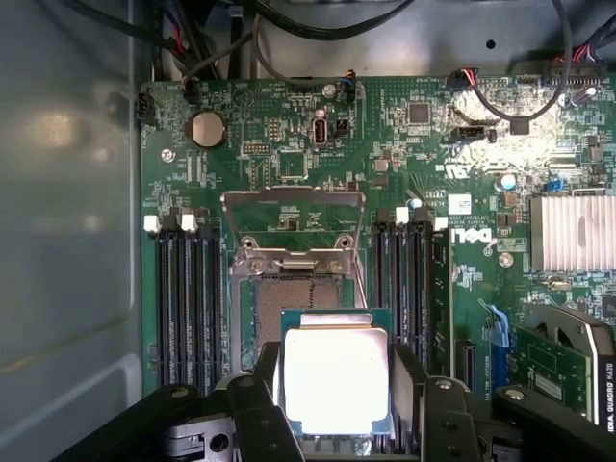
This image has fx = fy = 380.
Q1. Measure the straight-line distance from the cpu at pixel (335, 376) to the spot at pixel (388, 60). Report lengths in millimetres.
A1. Approximately 192 millimeters.

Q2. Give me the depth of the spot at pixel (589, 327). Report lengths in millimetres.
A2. Approximately 153 millimeters.

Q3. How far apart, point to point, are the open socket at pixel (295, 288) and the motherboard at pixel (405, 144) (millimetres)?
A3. Approximately 105 millimeters.

